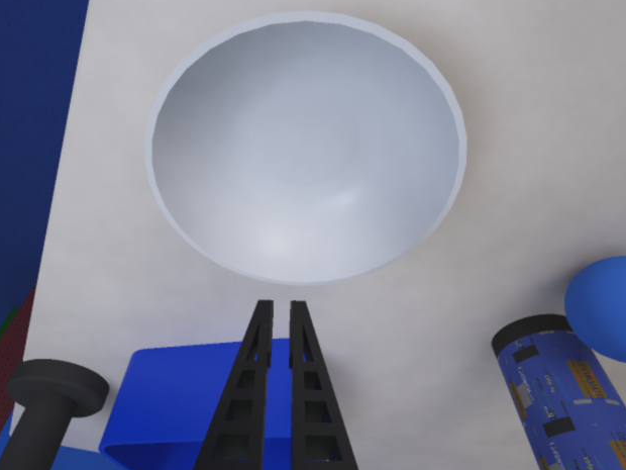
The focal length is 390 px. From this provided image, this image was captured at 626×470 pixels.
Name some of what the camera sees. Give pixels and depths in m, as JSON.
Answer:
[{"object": "bowl", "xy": [305, 148], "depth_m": 0.205}, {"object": "bin", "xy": [186, 407], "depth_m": 0.300}, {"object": "bottle", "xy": [569, 404], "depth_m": 0.265}]

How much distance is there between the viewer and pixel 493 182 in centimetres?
22.7

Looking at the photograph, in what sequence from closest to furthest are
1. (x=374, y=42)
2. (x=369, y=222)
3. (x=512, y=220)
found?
(x=374, y=42), (x=369, y=222), (x=512, y=220)

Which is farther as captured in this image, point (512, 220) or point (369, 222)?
point (512, 220)

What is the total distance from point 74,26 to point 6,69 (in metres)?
0.23

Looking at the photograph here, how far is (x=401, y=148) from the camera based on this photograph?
0.638ft

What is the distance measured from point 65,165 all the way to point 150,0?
10.7 cm

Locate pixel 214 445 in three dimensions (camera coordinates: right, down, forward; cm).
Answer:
(-2.1, 4.6, 8.3)

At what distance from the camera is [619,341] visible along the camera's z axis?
233 mm

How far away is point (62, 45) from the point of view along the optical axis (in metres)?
0.92

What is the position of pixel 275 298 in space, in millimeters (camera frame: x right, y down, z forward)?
(-29, 49, 297)

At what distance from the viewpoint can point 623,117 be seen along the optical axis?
20.1cm

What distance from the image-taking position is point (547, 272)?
28.0 cm

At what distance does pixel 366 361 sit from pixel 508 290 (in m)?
0.14

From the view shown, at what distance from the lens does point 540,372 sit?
0.29 meters

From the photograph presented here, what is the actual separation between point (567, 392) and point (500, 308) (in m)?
0.07

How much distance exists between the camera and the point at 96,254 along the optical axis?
26.2 centimetres
